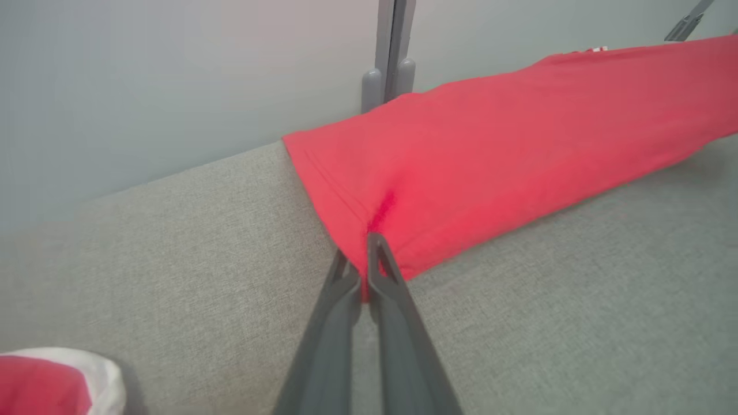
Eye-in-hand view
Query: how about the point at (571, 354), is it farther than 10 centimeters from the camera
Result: yes
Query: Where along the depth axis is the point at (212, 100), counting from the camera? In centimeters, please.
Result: 42.8 centimeters
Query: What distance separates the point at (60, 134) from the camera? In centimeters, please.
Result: 36.9 centimeters
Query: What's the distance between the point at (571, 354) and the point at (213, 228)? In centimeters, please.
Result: 24.2 centimeters
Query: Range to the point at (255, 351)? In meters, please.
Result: 0.157 meters
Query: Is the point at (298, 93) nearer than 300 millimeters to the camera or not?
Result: no
